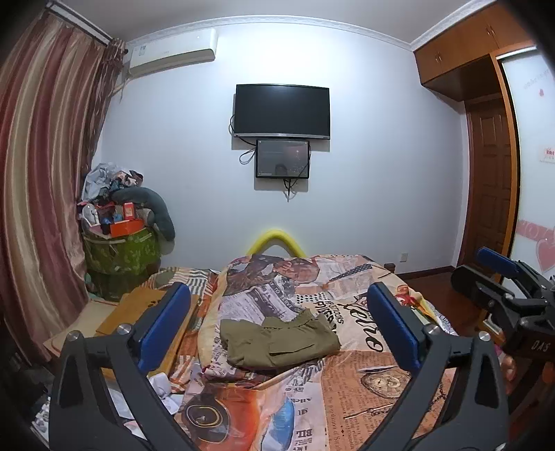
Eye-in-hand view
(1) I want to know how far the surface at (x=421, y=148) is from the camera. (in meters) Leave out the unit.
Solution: 1.649
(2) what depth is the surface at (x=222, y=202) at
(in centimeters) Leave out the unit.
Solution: 165.8
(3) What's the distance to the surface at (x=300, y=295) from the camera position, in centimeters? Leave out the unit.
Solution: 82.4
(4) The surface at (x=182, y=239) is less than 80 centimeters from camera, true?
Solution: nope
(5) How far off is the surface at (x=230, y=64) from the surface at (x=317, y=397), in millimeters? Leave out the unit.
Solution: 2081
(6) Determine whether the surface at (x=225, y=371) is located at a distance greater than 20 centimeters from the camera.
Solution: yep
